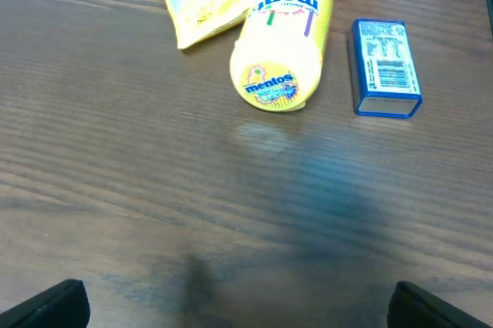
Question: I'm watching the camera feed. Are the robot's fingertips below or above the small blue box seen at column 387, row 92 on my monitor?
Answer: below

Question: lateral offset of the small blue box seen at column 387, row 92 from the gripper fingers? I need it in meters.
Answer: 0.098 right

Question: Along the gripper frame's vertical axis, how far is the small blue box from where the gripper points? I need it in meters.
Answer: 0.032 up

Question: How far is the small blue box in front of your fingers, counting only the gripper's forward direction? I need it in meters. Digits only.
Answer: 0.143

